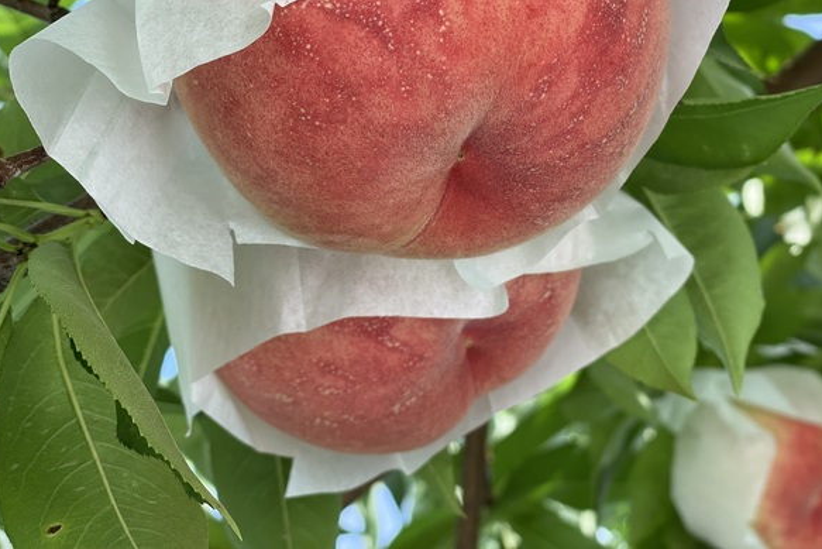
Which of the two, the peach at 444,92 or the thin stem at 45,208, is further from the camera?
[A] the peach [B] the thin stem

[B]

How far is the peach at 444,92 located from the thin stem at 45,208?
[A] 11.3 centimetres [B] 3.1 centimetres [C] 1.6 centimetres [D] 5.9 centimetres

[A]

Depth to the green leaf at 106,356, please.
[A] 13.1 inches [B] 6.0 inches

[A]

